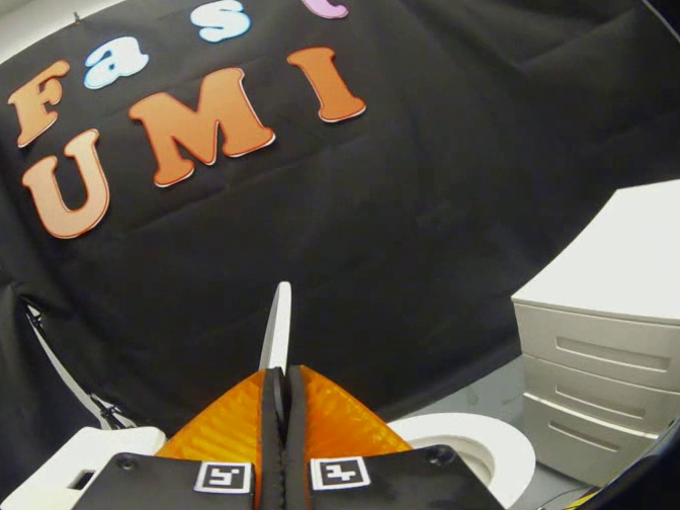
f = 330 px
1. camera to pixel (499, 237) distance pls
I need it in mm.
1140 millimeters.
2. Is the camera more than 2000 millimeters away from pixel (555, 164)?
No.
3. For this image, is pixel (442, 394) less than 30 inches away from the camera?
No.
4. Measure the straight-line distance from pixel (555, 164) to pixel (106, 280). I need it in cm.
161.6 centimeters.
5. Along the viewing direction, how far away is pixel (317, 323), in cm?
99.9 centimeters.
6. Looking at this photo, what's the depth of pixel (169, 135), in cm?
82.7 centimeters.
